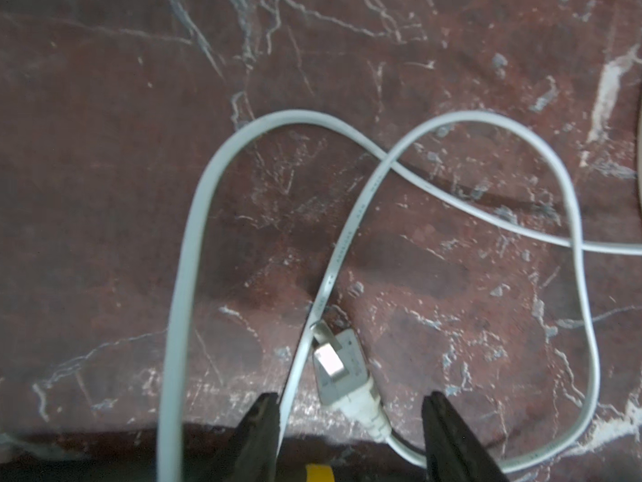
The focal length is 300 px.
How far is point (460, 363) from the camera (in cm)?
14.3
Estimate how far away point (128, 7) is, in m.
0.100
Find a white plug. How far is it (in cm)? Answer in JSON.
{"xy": [349, 392], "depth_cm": 10.5}
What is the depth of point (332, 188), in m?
0.121
